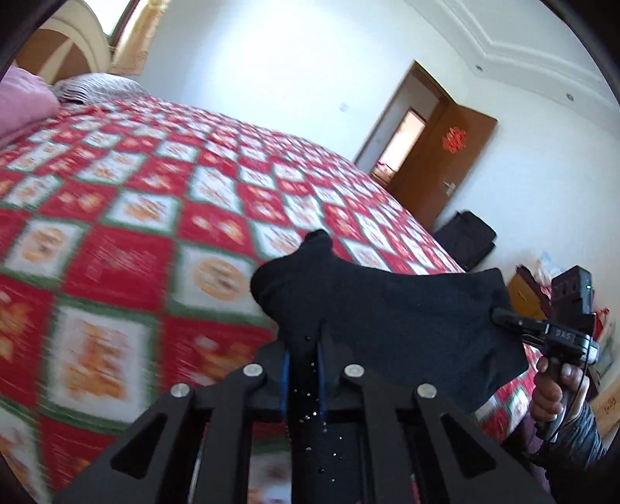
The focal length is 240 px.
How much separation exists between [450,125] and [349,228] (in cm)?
286.9

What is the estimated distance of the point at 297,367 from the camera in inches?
3.83

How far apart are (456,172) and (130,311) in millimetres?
2881

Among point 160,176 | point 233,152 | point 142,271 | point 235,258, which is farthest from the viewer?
point 233,152

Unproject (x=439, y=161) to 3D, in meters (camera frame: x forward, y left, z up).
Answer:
(2.288, -1.621, 1.229)

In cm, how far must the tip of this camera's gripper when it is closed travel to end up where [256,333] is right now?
7.7

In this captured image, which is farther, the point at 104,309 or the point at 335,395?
the point at 104,309

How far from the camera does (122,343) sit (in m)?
0.122

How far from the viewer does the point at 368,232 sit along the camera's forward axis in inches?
20.88

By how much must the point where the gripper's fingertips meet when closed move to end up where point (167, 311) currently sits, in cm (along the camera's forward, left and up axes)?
(3.0, 10.5, -0.2)

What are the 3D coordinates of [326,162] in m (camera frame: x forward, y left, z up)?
(1.056, -0.113, 0.488)

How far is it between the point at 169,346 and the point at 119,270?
83mm

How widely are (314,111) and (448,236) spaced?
185.5cm

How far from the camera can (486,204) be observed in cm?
187.7

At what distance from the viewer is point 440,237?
2.143 meters

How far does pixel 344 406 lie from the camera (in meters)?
0.066

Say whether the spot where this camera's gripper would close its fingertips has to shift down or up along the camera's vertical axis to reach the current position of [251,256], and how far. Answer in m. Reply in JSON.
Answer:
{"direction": "up", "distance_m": 0.044}

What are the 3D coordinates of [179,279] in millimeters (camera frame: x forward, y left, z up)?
(188, 108, -13)

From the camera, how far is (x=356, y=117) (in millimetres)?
2139

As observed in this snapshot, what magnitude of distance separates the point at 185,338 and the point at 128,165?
32.6 cm

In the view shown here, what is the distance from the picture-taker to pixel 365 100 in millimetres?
2017

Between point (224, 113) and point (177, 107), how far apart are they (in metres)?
1.185

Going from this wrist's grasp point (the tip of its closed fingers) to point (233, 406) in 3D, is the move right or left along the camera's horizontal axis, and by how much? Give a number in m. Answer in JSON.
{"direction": "left", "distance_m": 0.021}

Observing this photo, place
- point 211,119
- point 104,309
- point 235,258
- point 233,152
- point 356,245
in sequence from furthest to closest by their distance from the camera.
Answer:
point 211,119 > point 233,152 > point 356,245 > point 235,258 > point 104,309

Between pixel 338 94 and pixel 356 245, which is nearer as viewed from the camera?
pixel 356 245

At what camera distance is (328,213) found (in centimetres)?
50.0
